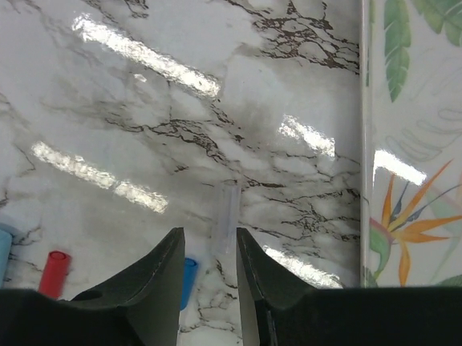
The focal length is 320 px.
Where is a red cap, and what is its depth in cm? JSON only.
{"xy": [58, 260], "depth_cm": 18.3}
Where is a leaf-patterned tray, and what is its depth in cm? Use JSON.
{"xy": [419, 43], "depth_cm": 15.5}
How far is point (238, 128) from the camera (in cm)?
17.1
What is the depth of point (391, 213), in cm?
17.7
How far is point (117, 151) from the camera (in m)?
0.174
